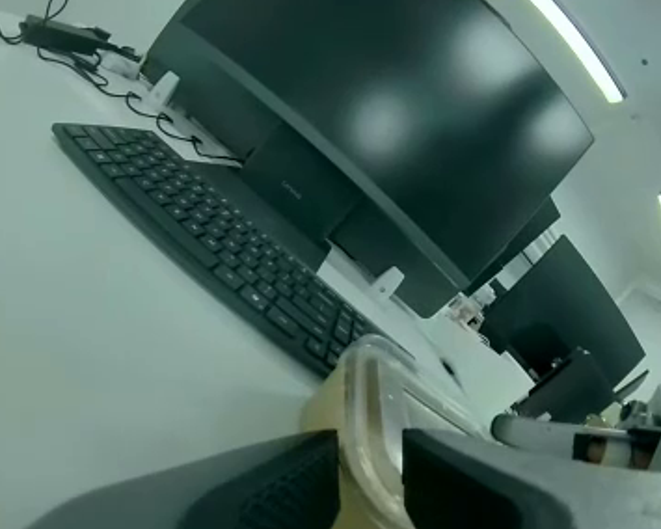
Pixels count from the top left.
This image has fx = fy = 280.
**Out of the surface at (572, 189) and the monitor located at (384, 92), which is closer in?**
The monitor located at (384, 92)

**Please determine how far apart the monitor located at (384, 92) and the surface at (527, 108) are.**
About 19.4 cm

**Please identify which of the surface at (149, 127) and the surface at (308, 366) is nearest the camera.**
The surface at (308, 366)

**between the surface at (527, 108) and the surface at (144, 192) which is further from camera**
The surface at (527, 108)

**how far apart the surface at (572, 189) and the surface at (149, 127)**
About 331.2 cm

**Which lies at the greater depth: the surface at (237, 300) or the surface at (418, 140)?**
The surface at (418, 140)

